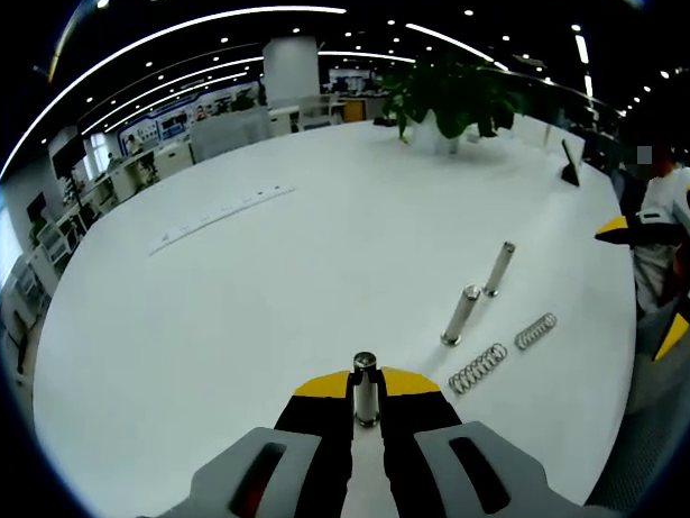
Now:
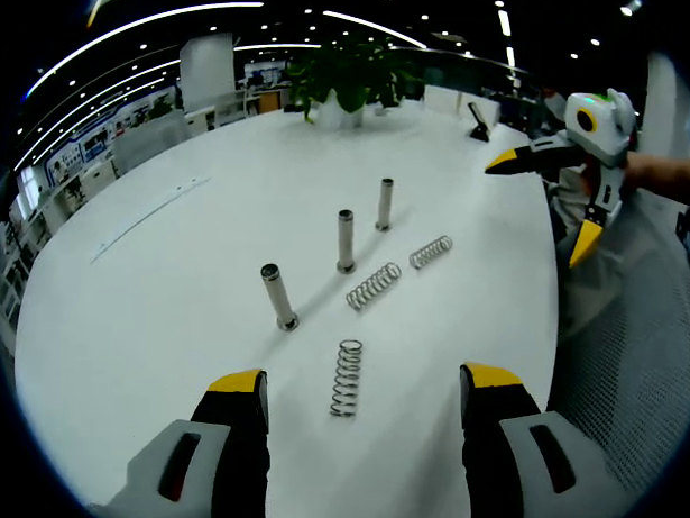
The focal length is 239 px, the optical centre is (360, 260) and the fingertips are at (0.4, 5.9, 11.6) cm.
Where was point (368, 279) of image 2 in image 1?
[474, 361]
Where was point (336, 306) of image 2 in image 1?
[435, 384]
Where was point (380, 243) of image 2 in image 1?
[486, 311]
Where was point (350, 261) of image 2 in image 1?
[458, 334]
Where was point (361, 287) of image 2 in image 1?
[466, 370]
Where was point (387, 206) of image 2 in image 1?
[502, 272]
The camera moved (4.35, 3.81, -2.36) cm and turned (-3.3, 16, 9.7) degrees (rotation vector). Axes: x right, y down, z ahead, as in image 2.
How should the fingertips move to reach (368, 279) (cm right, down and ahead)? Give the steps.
In image 1: (474, 361)
Lens distortion: too large to triangulate
Depth ≈ 20.1 cm
Right of the camera = (x - centre x) × depth / focal length = (368 - 360) × 20.1 / 239 = 0.7 cm
Down from the camera = (y - centre y) × depth / focal length = (279 - 260) × 20.1 / 239 = 1.6 cm
From the fingertips = (right, down, depth) - fingertips = (0.7, 1.6, 20.1) - (0.4, 5.9, 11.6) = (0.3, -4.3, 8.5) cm
Would the fingertips close on that exact spot? no
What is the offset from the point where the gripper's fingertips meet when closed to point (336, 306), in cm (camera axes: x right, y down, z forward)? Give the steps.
In image 1: (435, 384)
Lens distortion: too large to triangulate
Depth ≈ 19.1 cm
Right of the camera = (x - centre x) × depth / focal length = (336 - 360) × 19.1 / 239 = -1.9 cm
Down from the camera = (y - centre y) × depth / focal length = (306 - 260) × 19.1 / 239 = 3.7 cm
From the fingertips = (right, down, depth) - fingertips = (-1.9, 3.7, 19.1) - (0.4, 5.9, 11.6) = (-2.3, -2.2, 7.5) cm
Would the fingertips close on that exact spot? no
